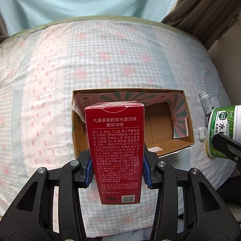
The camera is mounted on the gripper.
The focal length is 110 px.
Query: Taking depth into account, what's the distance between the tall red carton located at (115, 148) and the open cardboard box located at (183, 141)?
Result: Just about 307 millimetres.
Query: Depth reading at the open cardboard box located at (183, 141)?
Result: The camera is 310 millimetres from the open cardboard box located at (183, 141).
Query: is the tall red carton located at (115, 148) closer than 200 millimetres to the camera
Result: yes
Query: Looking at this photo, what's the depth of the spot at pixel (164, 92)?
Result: About 294 millimetres from the camera.
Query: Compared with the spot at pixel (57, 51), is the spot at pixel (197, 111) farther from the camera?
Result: yes
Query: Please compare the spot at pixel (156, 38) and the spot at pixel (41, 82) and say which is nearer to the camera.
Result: It's the spot at pixel (41, 82).
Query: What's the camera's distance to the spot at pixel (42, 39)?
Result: Somewhere near 334 millimetres.
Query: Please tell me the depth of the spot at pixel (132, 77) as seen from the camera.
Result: Approximately 378 millimetres.
